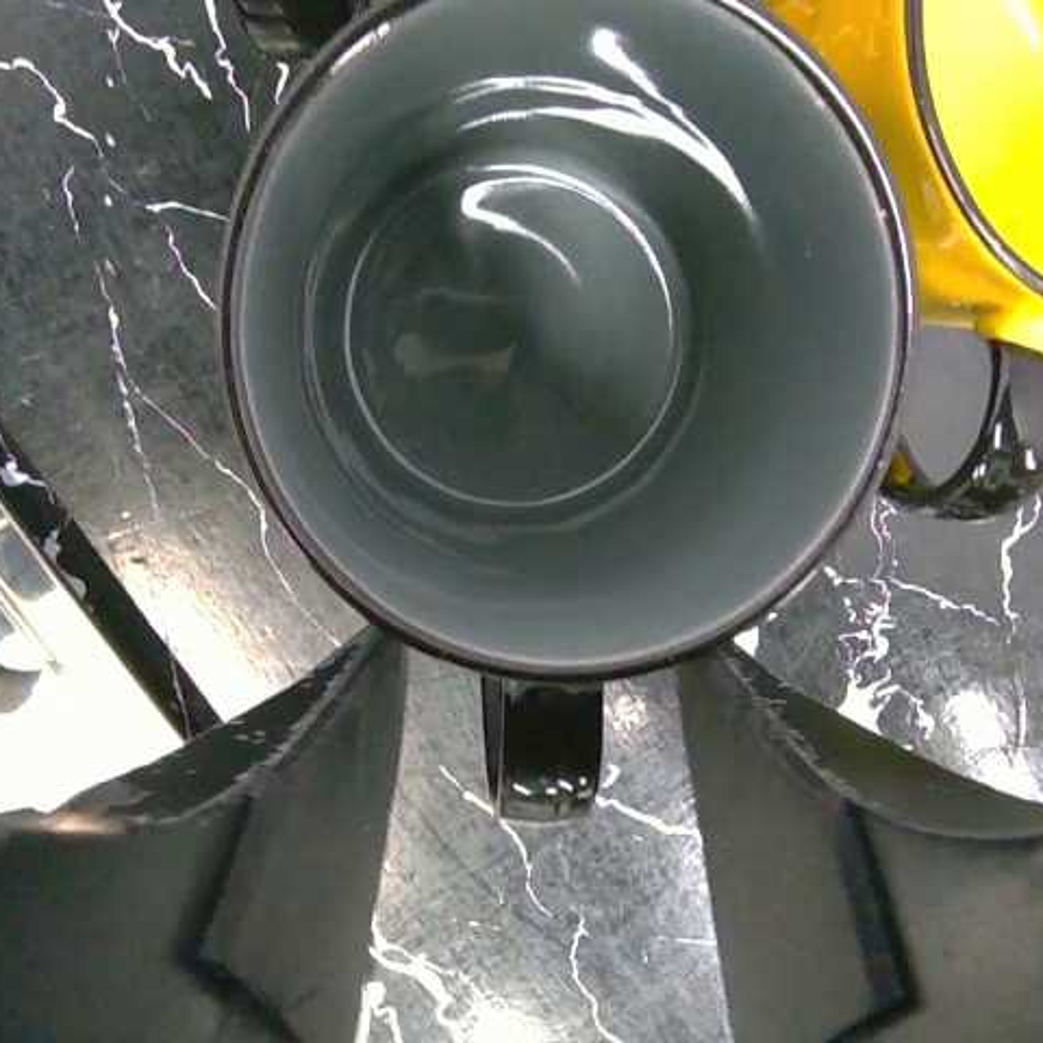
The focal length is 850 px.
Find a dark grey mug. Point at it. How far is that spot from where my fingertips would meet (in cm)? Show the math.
Where the fingertips would meet: pixel (541, 642), depth ≈ 14.9 cm
Dark grey mug: pixel (570, 298), depth ≈ 13.5 cm
Ahead = object depth − fingertip depth = 13.5 − 14.9 = -1.4 cm
Right of the fingertips ≈ 0.5 cm
Down from the fingertips ≈ -5.6 cm
Total distance = √(ahead² + right² + down²) = √((-1.4)² + 0.5² + (-5.6)²) = 5.8 cm
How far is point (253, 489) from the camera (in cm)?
18.9
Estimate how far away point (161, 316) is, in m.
0.178
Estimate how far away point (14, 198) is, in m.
0.168
